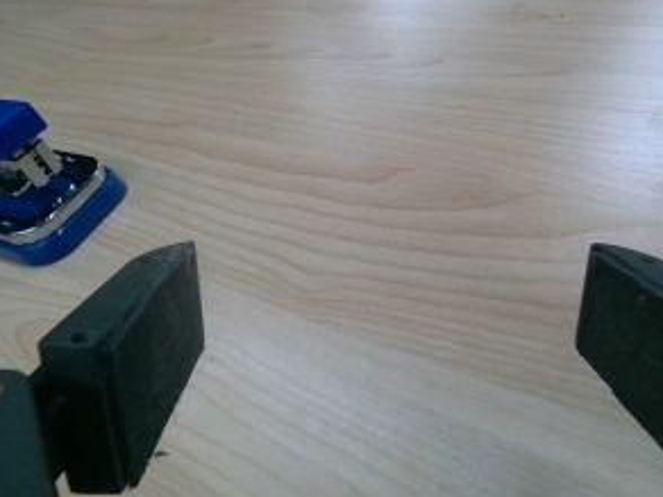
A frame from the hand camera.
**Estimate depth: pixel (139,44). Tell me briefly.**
364 millimetres.

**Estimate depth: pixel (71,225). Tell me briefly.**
218 millimetres.

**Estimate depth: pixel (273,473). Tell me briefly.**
138 millimetres.

